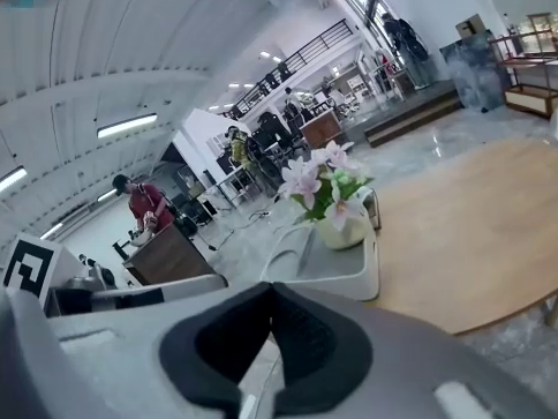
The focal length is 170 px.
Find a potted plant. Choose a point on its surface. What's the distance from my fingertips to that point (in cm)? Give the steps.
Where the fingertips would meet: at (261, 278), depth ≈ 10.7 cm
Potted plant: at (329, 186), depth ≈ 30.4 cm
Forward = object depth - fingertip depth = 30.4 - 10.7 = 19.7 cm
Right of the fingertips ≈ 10.9 cm
Down from the fingertips ≈ -7.2 cm
Total distance = √(forward² + right² + down²) = √(19.7² + 10.9² + (-7.2)²) = 23.6 cm
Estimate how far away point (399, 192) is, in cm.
49.4
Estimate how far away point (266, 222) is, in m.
2.289
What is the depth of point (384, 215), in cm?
46.1
